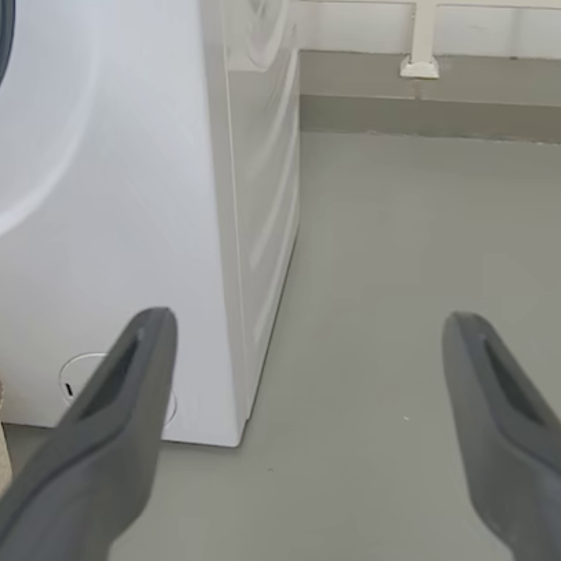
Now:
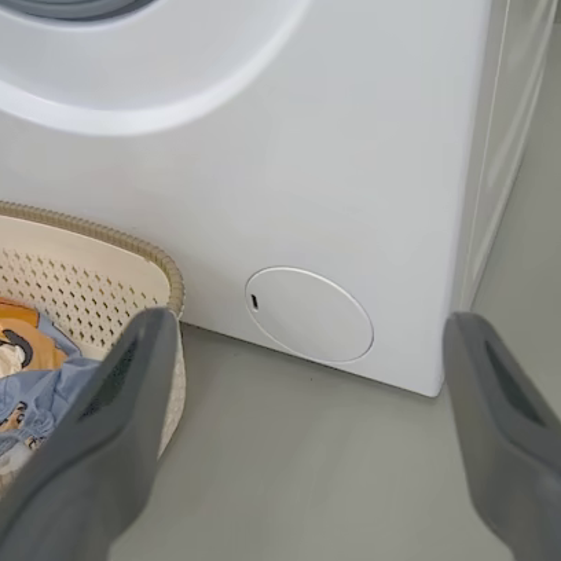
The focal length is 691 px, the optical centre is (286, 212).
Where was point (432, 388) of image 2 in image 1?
[233, 438]
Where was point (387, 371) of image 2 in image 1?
[190, 432]
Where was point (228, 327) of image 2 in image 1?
[44, 418]
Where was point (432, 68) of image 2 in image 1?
[177, 179]
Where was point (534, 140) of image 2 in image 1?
[302, 229]
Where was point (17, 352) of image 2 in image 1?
out of view
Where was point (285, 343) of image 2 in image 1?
hidden
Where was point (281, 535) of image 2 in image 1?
out of view
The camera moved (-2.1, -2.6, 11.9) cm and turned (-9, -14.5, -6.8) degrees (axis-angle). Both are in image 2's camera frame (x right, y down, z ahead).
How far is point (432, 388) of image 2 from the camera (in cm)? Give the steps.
In image 1: (233, 438)
Lens distortion: small
Corrected for the turn = (233, 438) rotated by (9, 14.5, 6.8) degrees = (388, 327)
Shift in y = 327 - 388 = -61 px
Pixels from centre = 327 - 212 = 115 px
Depth = (focal length × move down - pixels from centre × move ahead) / shift = (691 × (-2.6) - 115 × 11.9) / (-61) = (-1796.6 - 1368.5) / (-61) = -3165.1 / (-61) = 51.9 cm
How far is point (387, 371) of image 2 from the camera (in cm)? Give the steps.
In image 1: (190, 432)
Lens distortion: small
Corrected for the turn = (190, 432) rotated by (9, 14.5, 6.8) degrees = (348, 314)
Shift in y = 314 - 371 = -57 px
Pixels from centre = 314 - 212 = 102 px
Depth = (focal length × move down - pixels from centre × move ahead) / shift = (691 × (-2.6) - 102 × 11.9) / (-57) = (-1796.6 - 1213.8) / (-57) = -3010.4 / (-57) = 52.8 cm
